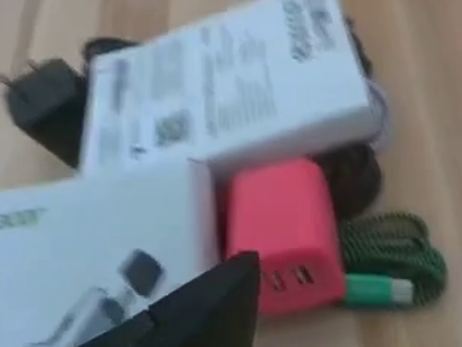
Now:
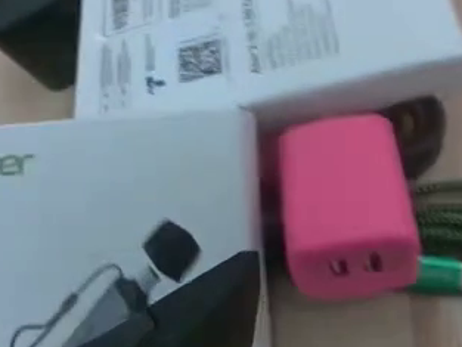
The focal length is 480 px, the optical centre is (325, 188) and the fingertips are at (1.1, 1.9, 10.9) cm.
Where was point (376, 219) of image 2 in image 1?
[303, 241]
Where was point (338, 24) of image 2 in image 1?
[274, 93]
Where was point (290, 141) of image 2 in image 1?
[238, 185]
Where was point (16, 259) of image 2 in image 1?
[29, 288]
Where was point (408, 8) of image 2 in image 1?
[326, 76]
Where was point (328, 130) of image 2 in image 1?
[267, 175]
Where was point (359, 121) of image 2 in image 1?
[291, 166]
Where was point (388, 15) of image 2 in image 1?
[311, 83]
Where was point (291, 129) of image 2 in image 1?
[239, 176]
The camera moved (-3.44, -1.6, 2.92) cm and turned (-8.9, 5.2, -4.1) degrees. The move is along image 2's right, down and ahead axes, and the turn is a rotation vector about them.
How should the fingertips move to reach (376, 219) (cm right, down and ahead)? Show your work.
In image 1: (303, 241)
Lens distortion: small
With the camera's turn undone = (303, 241) rotated by (8.9, -5.2, 4.1) degrees = (258, 163)
Parallax in x = 258 - 376 = -118 px
Pixels from centre = 258 - 325 = -67 px
Depth = (focal length * move right - pixels from centre * move ahead) / parallax = (480 * (-3.44) - (-67) * 2.92) / (-118) = (-1651.2 - (-195.64)) / (-118) = -1455.56 / (-118) = 12.3 cm
Right of the camera = (x - centre x) * depth / focal length = (376 - 325) * 12.3 / 480 = 1.3 cm
Down from the camera = (y - centre y) * depth / focal length = (219 - 188) * 12.3 / 480 = 0.8 cm
From the fingertips = (right, down, depth) - fingertips = (1.3, 0.8, 12.3) - (1.1, 1.9, 10.9) = (0.2, -1.1, 1.4) cm
Between the fingers? no
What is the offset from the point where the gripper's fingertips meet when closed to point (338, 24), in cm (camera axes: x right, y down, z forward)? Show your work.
In image 1: (274, 93)
Lens distortion: small
With the camera's turn undone = (274, 93) rotated by (8.9, -5.2, 4.1) degrees = (236, 5)
Parallax in x = 236 - 338 = -102 px
Pixels from centre = 236 - 325 = -89 px
Depth = (focal length * move right - pixels from centre * move ahead) / parallax = (480 * (-3.44) - (-89) * 2.92) / (-102) = (-1651.2 - (-259.88)) / (-102) = -1391.32 / (-102) = 13.6 cm
Right of the camera = (x - centre x) * depth / focal length = (338 - 325) * 13.6 / 480 = 0.4 cm
Down from the camera = (y - centre y) * depth / focal length = (24 - 188) * 13.6 / 480 = -4.6 cm
From the fingertips = (right, down, depth) - fingertips = (0.4, -4.6, 13.6) - (1.1, 1.9, 10.9) = (-0.7, -6.5, 2.7) cm
Between the fingers? no
